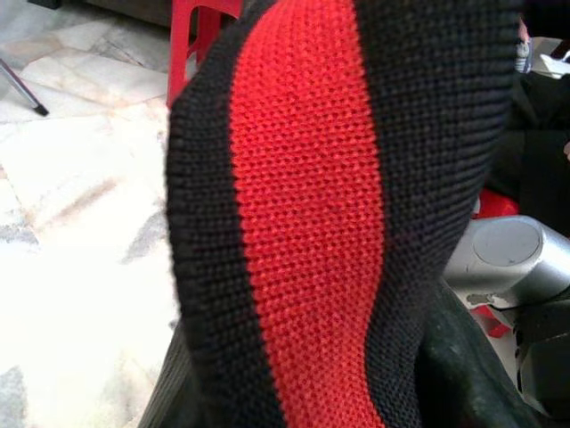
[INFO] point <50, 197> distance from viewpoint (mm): 942
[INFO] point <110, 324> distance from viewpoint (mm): 800
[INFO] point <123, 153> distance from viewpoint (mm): 1075
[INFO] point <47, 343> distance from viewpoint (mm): 751
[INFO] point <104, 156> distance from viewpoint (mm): 1053
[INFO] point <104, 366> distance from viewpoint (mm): 749
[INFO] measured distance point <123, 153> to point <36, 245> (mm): 354
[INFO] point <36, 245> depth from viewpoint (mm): 864
